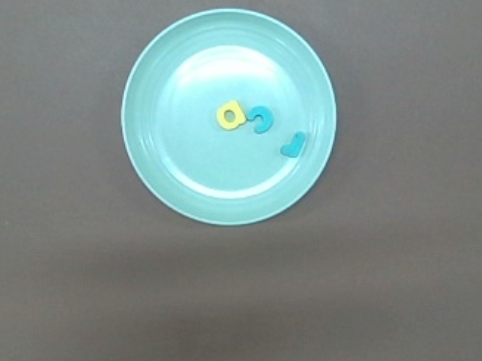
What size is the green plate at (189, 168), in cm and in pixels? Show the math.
Real span ≈ 19.9 cm
Edge pixels: (228, 9), (228, 226)
Span in pixels = 226 - 9 = 217 px
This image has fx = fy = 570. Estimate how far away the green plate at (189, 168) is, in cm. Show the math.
Depth = focal length × real span / span in pixels = 570 × 19.9 / 217 = 52.3 cm
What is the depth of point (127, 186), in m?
0.561
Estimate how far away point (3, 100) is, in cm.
54.5
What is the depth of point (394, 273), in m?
0.580
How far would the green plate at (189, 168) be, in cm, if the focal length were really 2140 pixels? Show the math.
Depth = focal length × real span / span in pixels = 2140 × 19.9 / 217 = 196.2 cm
